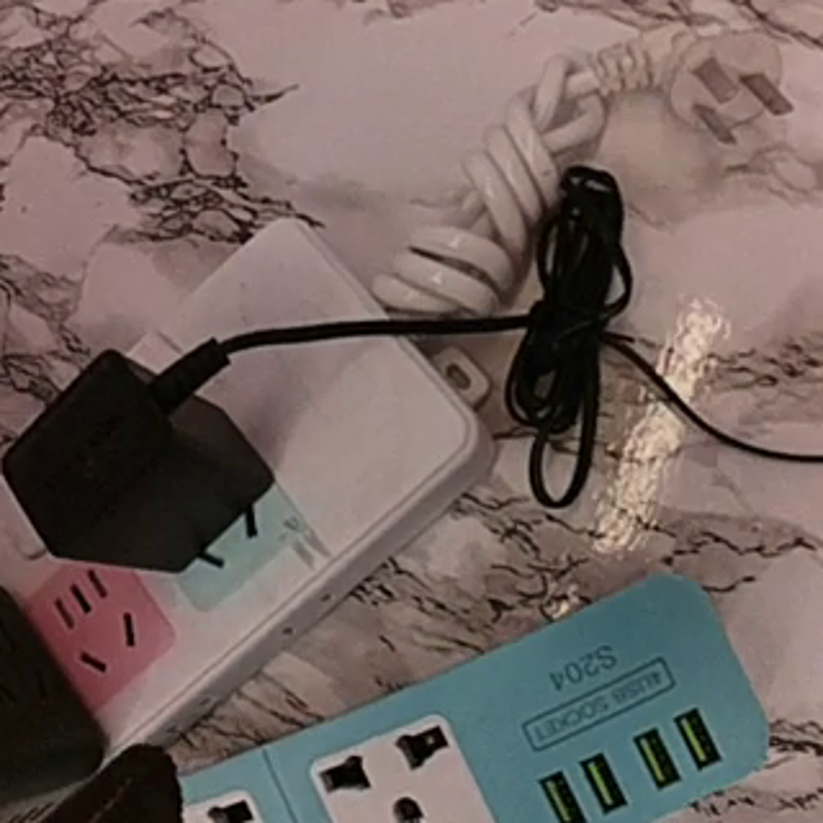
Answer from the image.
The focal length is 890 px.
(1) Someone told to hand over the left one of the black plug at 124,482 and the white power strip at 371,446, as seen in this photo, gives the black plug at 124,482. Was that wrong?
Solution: No
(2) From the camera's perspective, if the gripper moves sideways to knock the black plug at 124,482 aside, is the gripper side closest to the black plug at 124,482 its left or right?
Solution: Left
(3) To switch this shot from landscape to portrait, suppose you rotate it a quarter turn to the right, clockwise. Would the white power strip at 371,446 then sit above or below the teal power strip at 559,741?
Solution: Above
